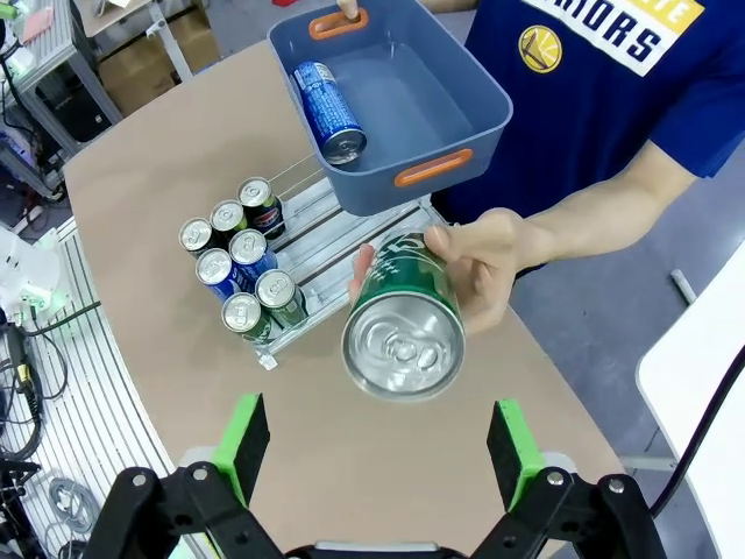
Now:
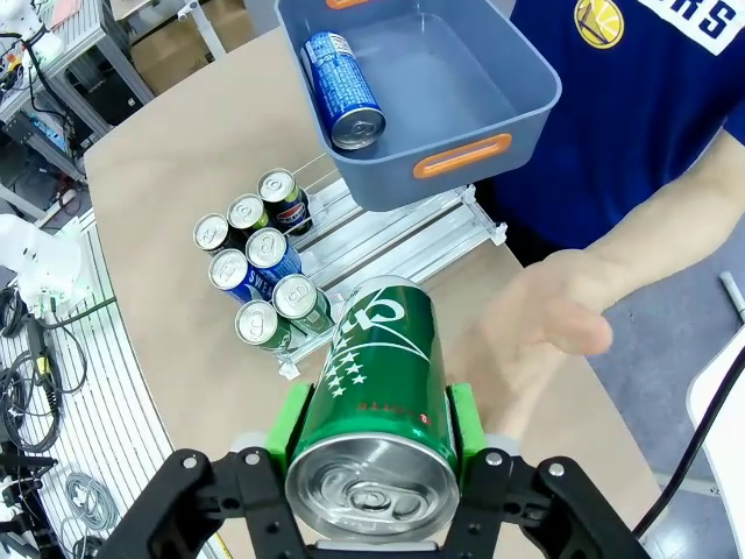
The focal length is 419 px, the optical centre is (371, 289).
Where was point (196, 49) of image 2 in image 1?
[161, 67]
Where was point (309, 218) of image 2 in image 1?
[282, 222]
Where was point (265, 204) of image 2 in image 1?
[245, 209]
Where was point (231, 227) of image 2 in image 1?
[213, 230]
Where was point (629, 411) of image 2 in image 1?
[587, 405]
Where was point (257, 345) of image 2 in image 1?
[242, 333]
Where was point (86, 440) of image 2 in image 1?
[68, 445]
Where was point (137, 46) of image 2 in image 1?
[105, 63]
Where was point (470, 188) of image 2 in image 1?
[428, 194]
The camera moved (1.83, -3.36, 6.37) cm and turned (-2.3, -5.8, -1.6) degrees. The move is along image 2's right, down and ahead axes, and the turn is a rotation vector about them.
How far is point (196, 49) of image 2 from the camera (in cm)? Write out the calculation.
In image 1: (161, 67)
Lens distortion: too large to triangulate
Estimated depth: about 160.4 cm
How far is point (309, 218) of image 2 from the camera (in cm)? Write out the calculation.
In image 1: (282, 222)
Lens distortion: small
Corrected for the turn = (282, 222) rotated by (2.3, 5.8, 1.6) degrees = (327, 204)
Disparity in x = 327 - 309 = 18 px
Pixels from centre = 327 - 371 = -44 px
Depth = (focal length * move right - pixels from centre * move ahead) / disparity = (419 * 1.83 - (-44) * 6.37) / 18 = (766.77 - (-280.28)) / 18 = 1047.05 / 18 = 58.2 cm
